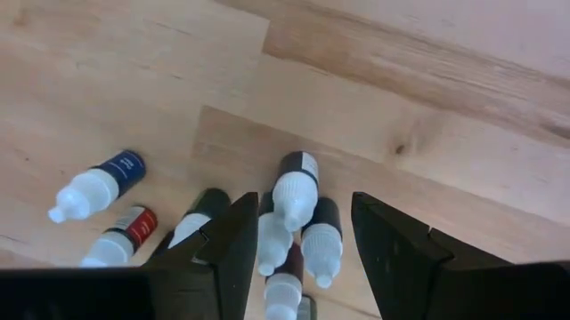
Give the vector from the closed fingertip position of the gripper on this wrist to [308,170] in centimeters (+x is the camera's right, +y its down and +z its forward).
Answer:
(0.0, -1.3, 1.4)

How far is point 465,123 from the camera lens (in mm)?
127

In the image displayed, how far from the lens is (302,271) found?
147 millimetres

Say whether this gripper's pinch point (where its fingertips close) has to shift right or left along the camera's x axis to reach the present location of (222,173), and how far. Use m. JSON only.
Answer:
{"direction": "left", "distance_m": 0.042}

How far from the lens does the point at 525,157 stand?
13.0 centimetres

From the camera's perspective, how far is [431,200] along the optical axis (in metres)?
0.142

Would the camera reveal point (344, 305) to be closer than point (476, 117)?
No

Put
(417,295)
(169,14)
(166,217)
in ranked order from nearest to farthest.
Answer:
(417,295), (169,14), (166,217)

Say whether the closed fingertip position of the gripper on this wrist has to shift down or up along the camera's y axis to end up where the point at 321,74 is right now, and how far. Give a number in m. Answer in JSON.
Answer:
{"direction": "up", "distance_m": 0.055}

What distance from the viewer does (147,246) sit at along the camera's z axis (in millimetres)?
171

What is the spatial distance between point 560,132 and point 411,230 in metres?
0.104

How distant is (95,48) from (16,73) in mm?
45

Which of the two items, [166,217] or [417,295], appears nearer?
[417,295]

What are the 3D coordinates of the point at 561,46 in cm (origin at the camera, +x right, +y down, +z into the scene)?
(10.9, -4.4, 11.2)

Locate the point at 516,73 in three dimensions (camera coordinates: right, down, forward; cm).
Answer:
(9.6, -3.5, 11.7)

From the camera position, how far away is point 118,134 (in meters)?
0.145

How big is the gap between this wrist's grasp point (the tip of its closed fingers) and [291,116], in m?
0.045

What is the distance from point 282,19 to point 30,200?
6.89 inches

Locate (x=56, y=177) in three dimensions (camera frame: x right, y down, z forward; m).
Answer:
(-0.126, 0.011, 0.159)

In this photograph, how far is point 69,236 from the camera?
0.573 ft

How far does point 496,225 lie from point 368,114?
89 millimetres

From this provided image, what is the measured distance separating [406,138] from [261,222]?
0.248 ft

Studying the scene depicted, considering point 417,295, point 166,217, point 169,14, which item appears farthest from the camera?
point 166,217

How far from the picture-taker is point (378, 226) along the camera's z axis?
8.8 centimetres

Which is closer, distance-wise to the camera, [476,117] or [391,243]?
[391,243]

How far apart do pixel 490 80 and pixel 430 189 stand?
54mm

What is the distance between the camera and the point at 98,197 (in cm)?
11.8
